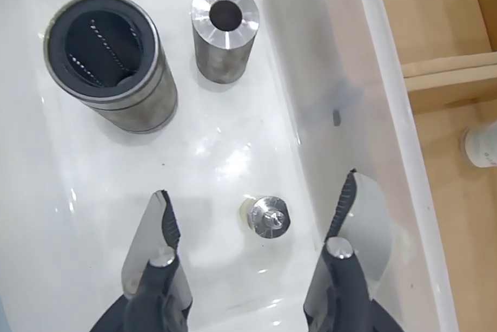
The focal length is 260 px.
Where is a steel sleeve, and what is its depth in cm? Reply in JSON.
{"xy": [225, 40], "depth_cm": 14.3}
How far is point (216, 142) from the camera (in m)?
0.19
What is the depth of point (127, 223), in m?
0.18
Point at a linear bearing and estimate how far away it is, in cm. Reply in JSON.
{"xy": [109, 71], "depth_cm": 15.8}
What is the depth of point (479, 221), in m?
0.23
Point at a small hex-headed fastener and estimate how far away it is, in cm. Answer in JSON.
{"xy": [269, 223], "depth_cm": 14.7}
